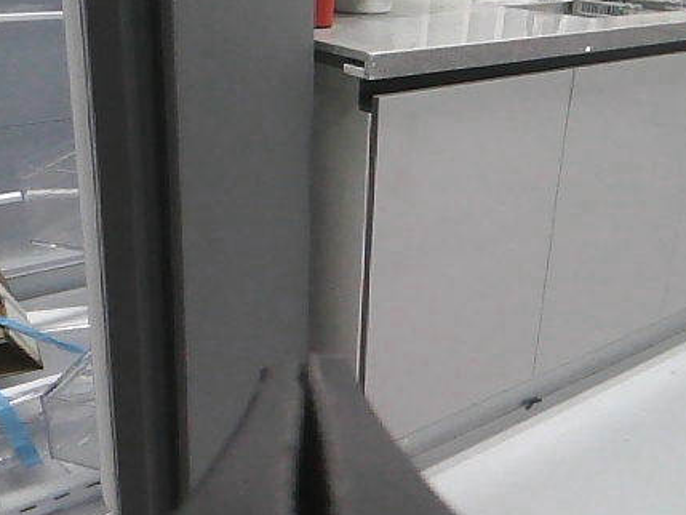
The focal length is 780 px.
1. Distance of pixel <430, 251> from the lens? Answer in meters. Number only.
1.364
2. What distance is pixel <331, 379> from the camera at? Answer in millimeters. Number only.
107
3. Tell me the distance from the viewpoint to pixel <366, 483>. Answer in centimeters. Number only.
8.2
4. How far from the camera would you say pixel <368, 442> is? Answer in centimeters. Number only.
9.1
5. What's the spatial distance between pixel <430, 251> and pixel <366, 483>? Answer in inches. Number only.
50.8
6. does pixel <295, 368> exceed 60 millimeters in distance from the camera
yep
